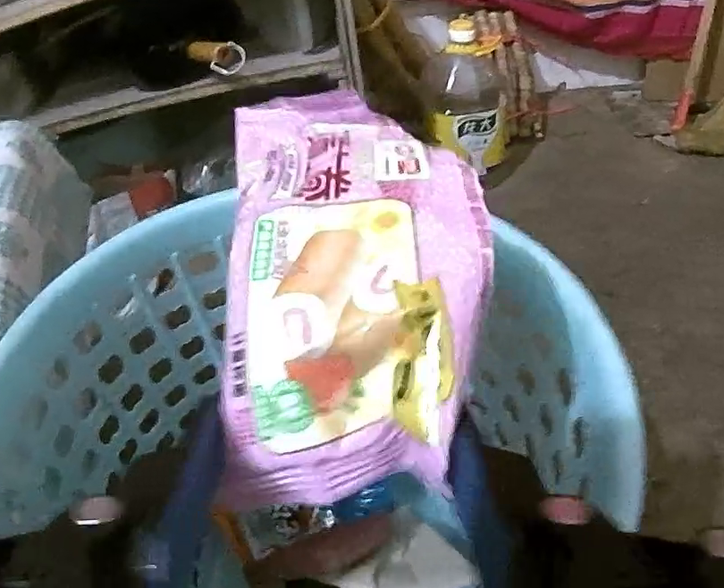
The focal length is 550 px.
Input: Of the spot at pixel [11, 567] and the spot at pixel [122, 441], which sits deeper in the scene?
Output: the spot at pixel [122, 441]
Input: Tell me the distance from the viewpoint to the spot at pixel [618, 509]. [millimeters]
Output: 139 mm
Input: Work out how far the spot at pixel [316, 220] is from the camera's viewpoint. [millimeters]
Output: 130 mm
Input: which of the spot at pixel [227, 497] and the spot at pixel [499, 87] does the camera see from farther away
Output: the spot at pixel [499, 87]
Input: What's the distance from my viewpoint to the spot at pixel [207, 503] in millimeters?
Output: 92 mm
Input: How long would a straight line from the spot at pixel [207, 503] to the spot at pixel [11, 567] be in millimeters?
Output: 38 mm
